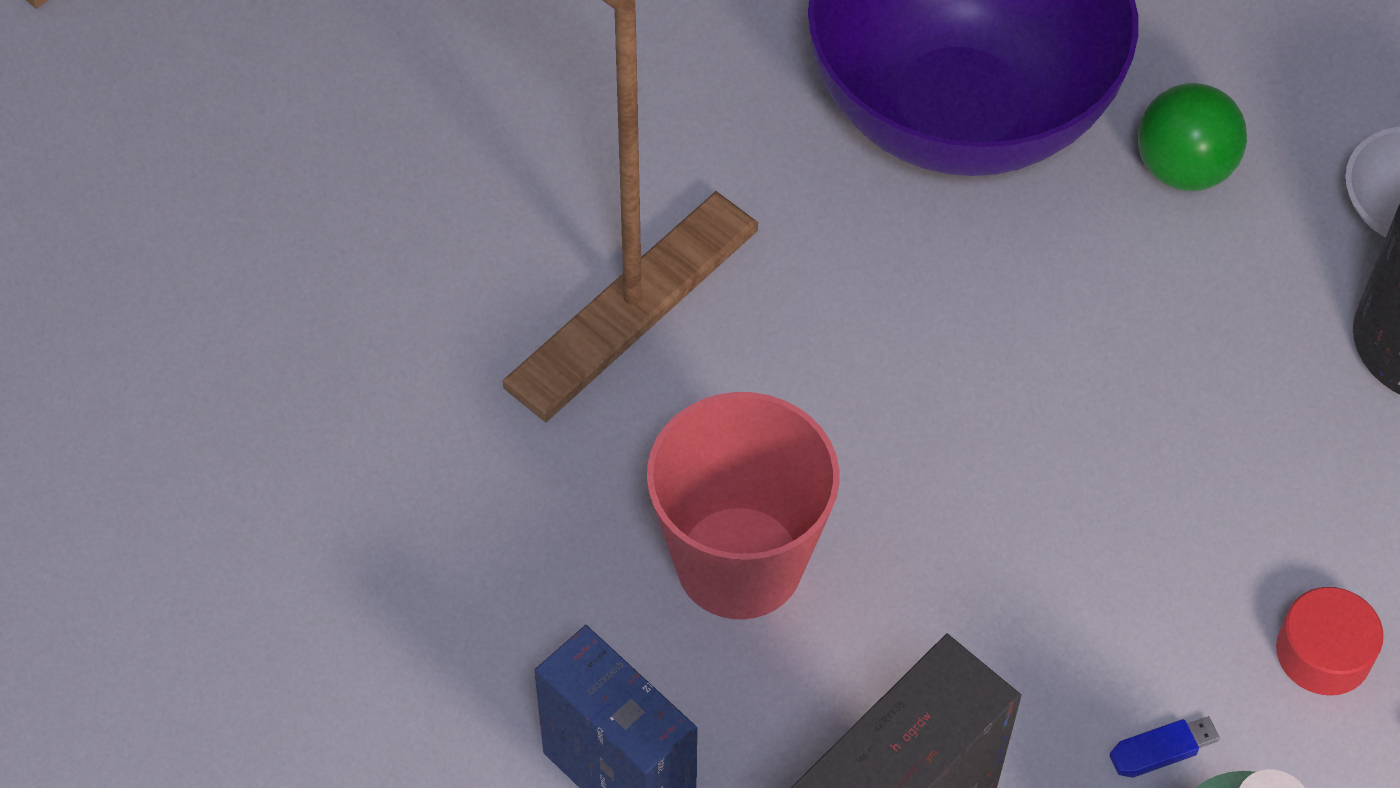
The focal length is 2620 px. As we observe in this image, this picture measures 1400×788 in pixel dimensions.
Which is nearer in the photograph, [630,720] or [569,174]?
[630,720]

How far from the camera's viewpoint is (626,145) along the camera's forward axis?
4.027 ft

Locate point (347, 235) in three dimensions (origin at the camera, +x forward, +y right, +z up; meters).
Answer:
(1.379, -0.185, 0.083)

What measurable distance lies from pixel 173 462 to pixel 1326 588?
567 millimetres

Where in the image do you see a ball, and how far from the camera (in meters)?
[1192,137], 1.354 meters

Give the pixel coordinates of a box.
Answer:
[611,721]

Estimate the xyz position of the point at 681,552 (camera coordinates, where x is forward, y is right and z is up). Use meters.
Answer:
(1.208, -0.009, -0.073)

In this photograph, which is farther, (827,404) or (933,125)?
(933,125)

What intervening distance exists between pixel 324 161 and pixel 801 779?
0.52 m

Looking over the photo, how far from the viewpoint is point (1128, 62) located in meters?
1.35

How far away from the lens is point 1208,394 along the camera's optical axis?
1.33m

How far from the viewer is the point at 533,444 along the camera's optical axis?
131.4 centimetres

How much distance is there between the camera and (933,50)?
4.729 ft

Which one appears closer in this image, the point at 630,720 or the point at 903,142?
the point at 630,720

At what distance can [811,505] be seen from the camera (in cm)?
124.7

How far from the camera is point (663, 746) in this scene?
1.13 meters

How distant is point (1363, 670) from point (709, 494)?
320 mm

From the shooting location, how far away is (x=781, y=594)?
4.092 ft

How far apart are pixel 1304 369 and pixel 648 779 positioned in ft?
1.41
